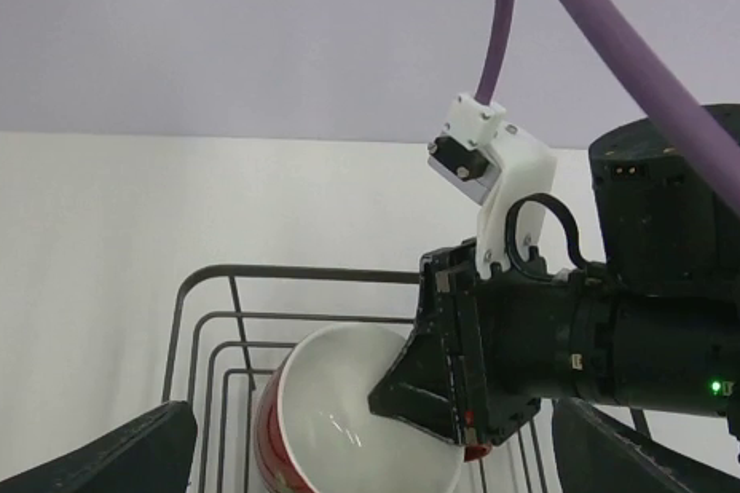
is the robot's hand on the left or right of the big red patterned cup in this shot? right
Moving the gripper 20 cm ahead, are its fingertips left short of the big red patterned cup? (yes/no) no
